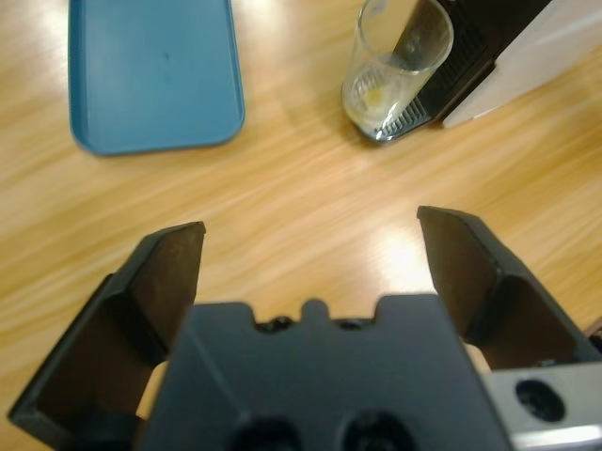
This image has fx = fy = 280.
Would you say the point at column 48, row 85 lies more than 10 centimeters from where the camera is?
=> Yes
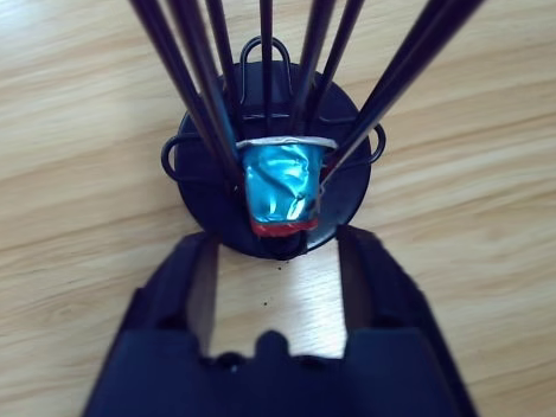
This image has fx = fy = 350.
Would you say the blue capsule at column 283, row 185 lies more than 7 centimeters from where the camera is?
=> Yes
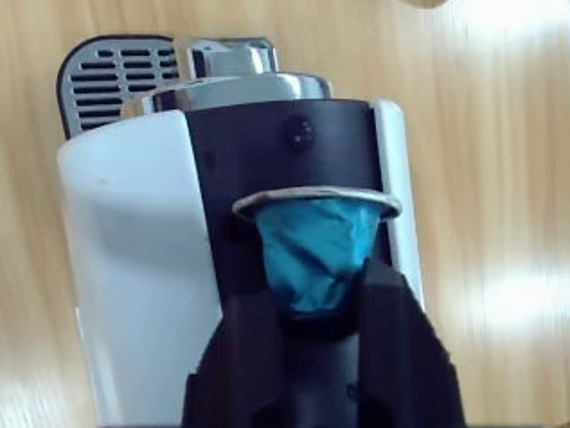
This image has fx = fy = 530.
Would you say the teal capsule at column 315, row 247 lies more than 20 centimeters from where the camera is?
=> No
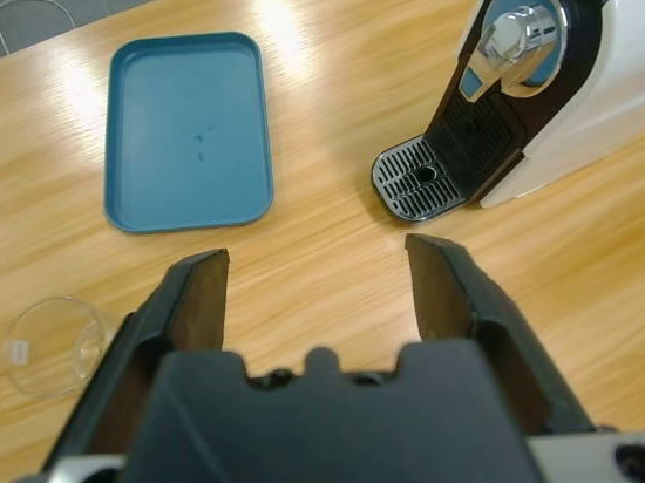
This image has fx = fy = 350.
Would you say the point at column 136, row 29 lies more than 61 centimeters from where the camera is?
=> No
